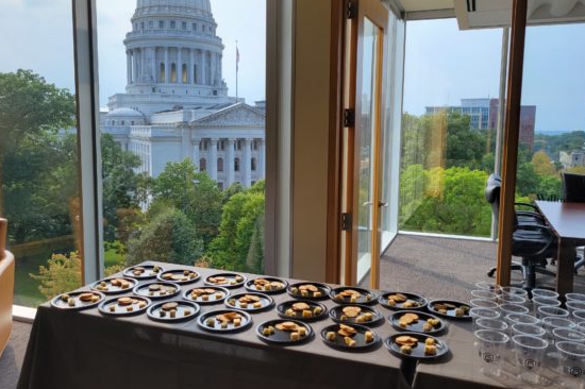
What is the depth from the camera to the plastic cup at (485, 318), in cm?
168.5
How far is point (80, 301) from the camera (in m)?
1.961
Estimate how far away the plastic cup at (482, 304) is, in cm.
173.8
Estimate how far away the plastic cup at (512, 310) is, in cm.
165.7
